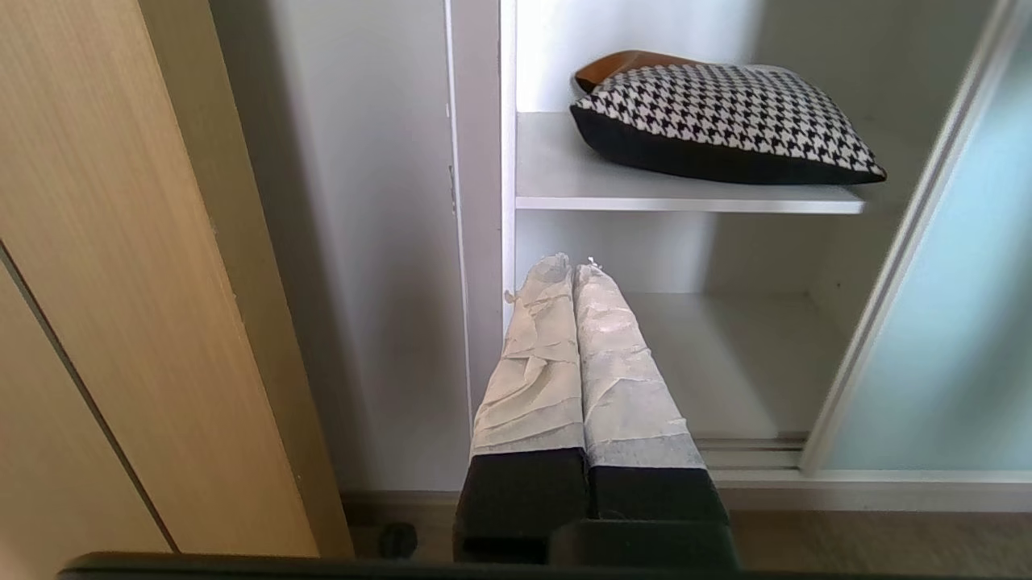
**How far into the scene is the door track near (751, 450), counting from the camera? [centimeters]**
92.2 cm.

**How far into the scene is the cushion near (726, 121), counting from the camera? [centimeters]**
70.5 cm.

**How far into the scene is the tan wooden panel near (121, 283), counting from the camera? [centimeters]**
30.4 cm.

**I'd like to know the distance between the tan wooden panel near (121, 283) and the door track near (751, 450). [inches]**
36.8 in.

